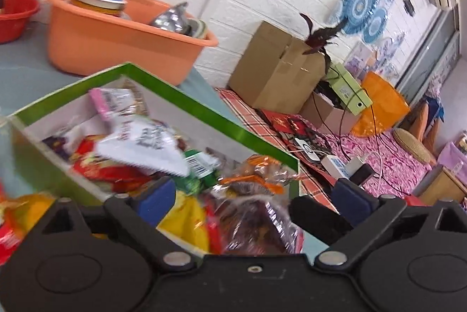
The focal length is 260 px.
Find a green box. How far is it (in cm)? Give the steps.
Pixel: (343, 85)
Edges: (337, 95), (357, 80)
Apparent span = √((357 - 337)² + (95 - 80)²) = 25 px
Physical span ≈ 9.6 cm
Distance = focal length · physical span / apparent span = 260 · 9.6 / 25 = 99.8 cm
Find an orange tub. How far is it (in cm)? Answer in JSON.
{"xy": [85, 41], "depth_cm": 32.4}
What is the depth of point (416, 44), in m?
1.764
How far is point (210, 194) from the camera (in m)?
0.230
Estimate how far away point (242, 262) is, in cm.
6.1
